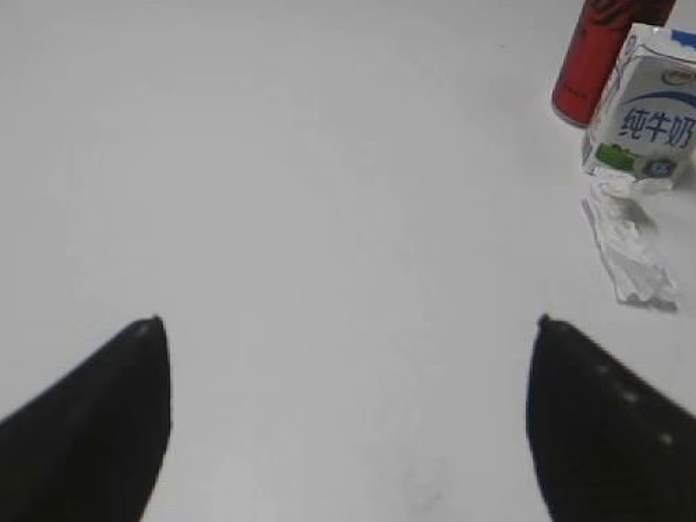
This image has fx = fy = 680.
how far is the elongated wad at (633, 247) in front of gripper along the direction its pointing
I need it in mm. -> 300 millimeters
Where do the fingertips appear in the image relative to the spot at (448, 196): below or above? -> below
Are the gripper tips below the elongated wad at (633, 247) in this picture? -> yes
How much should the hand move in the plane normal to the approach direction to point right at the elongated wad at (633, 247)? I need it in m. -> right 0.189 meters, then down 0.123 meters
